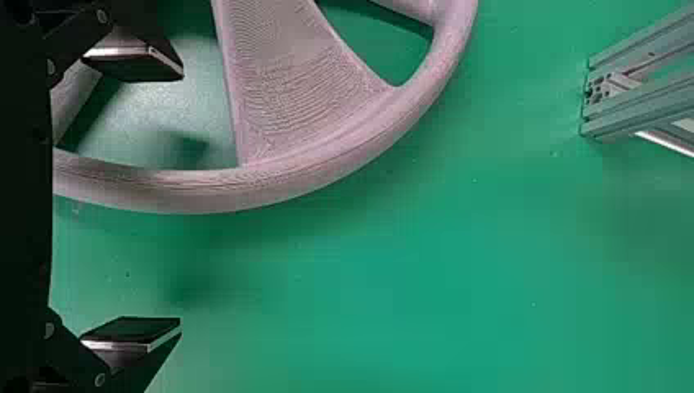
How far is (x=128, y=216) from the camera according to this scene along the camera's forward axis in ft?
0.579

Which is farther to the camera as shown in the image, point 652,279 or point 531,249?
point 652,279

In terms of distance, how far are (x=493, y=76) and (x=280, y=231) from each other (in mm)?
174

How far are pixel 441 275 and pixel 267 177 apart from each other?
12.6 cm

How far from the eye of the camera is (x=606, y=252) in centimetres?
24.4

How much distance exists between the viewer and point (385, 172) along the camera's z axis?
0.690 feet

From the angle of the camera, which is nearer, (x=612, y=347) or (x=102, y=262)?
(x=102, y=262)

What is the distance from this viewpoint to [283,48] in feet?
0.620

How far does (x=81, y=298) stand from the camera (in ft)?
0.548

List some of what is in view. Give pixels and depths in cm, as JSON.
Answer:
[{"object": "wheel", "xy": [285, 107], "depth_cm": 18.1}]

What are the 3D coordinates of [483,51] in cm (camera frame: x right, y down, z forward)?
(9.2, -10.1, 23.8)

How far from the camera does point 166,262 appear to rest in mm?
177

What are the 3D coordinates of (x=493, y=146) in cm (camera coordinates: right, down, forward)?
(9.5, -3.5, 23.1)

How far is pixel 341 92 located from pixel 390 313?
124 millimetres

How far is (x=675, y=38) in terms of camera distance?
7.96 inches

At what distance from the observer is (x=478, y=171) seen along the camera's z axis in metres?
0.225

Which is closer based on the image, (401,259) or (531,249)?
(401,259)

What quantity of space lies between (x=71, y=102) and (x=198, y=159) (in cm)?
6.7
